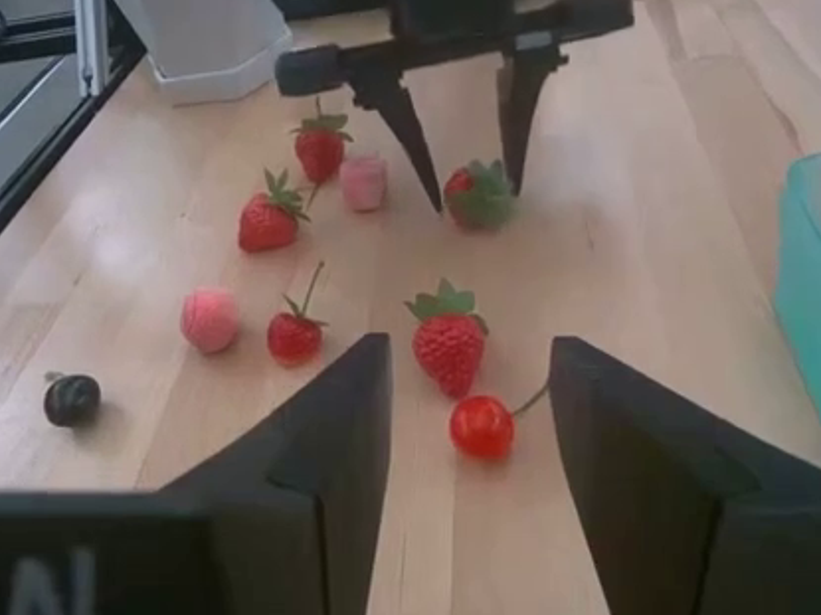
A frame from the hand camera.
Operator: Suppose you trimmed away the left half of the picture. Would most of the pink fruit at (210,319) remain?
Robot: No
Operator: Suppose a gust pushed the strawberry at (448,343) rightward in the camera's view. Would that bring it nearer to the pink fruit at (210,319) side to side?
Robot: No
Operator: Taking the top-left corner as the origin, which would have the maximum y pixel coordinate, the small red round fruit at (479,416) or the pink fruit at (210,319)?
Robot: The small red round fruit
